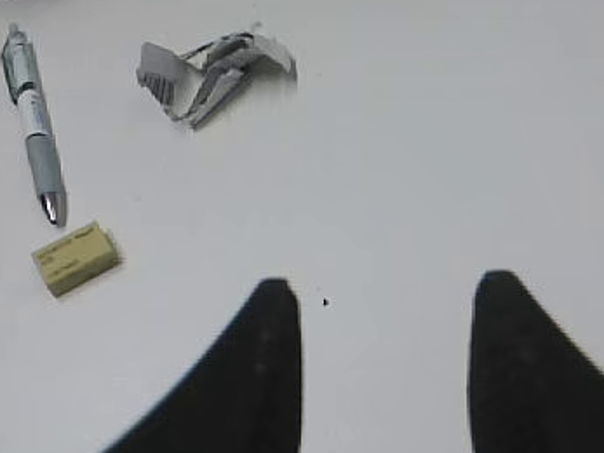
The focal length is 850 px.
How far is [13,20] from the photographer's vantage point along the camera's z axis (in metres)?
0.500

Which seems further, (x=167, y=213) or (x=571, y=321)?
(x=167, y=213)

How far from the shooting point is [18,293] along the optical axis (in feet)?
1.313

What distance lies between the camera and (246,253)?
0.395m

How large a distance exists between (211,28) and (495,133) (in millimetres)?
172

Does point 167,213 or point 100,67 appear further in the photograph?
point 100,67

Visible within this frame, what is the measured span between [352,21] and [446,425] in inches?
9.15

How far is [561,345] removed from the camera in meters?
0.096

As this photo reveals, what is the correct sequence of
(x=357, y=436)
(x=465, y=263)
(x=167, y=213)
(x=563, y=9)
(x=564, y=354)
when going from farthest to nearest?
(x=563, y=9)
(x=167, y=213)
(x=465, y=263)
(x=357, y=436)
(x=564, y=354)

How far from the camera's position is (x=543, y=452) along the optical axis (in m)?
0.080

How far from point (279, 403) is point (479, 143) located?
1.078ft

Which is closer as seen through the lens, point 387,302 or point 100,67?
point 387,302

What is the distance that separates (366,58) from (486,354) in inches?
14.23

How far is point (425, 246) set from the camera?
384 millimetres

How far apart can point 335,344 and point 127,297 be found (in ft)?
0.314

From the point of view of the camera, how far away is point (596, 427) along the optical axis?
80 millimetres

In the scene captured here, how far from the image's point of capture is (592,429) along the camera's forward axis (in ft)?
0.262

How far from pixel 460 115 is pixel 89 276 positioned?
0.191m

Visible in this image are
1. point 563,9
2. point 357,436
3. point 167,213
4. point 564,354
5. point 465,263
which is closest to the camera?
point 564,354

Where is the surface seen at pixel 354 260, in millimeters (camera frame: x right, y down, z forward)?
(23, 15, 385)

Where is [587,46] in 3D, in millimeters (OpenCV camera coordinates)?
(151, -95, 436)

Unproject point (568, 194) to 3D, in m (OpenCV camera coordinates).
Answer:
(0.124, -0.015, 0.389)

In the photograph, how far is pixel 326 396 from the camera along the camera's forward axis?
35.4cm
